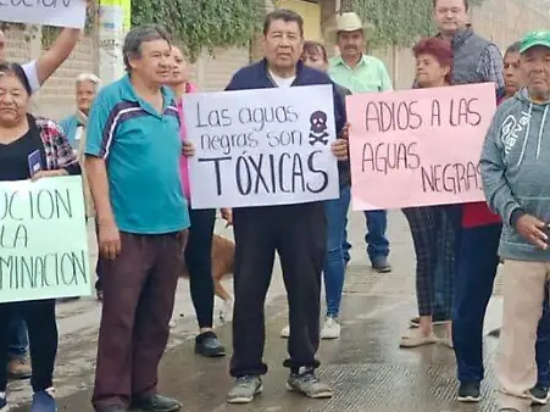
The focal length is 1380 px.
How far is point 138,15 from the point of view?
54.9 ft

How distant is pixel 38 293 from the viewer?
22.1 ft

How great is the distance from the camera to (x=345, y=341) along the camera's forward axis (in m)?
8.87

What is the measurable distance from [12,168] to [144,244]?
2.36 ft

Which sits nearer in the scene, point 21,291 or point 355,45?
point 21,291

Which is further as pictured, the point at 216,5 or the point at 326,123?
the point at 216,5

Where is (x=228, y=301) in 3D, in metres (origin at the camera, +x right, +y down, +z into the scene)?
(-0.32, 0.67, 9.75)

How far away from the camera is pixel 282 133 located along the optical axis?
7.20 m

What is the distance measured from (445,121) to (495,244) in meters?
0.72

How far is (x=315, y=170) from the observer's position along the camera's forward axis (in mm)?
7166

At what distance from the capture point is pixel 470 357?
702 cm

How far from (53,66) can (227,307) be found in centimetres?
324

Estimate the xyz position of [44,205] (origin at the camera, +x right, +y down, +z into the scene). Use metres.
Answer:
(-1.09, 0.00, 6.81)

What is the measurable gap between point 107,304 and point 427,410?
1666 mm

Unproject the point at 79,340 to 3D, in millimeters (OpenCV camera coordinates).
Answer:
(-1252, 874, 9157)

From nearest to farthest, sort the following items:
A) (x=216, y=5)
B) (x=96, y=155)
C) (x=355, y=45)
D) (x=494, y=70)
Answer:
1. (x=96, y=155)
2. (x=494, y=70)
3. (x=355, y=45)
4. (x=216, y=5)

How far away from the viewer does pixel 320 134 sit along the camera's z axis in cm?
722

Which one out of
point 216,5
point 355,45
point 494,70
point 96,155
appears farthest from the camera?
point 216,5

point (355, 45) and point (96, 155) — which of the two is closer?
point (96, 155)

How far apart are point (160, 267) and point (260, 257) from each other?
1.78 ft

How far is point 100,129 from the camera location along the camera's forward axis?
6630 millimetres

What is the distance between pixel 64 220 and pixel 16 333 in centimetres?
172

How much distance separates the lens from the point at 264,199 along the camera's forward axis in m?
7.09
